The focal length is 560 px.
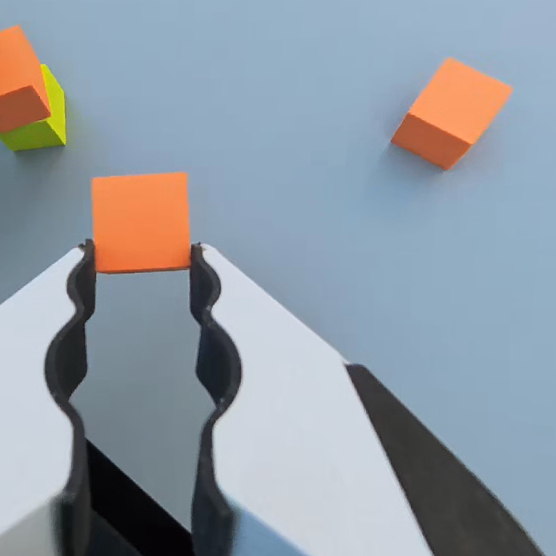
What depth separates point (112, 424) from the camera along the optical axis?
221 millimetres

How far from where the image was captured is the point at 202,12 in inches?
9.95

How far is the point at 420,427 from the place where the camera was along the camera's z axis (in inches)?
3.47

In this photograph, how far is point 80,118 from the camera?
241 mm

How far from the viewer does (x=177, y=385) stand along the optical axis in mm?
226

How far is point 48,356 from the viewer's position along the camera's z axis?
8.7cm

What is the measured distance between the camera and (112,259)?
0.141 metres
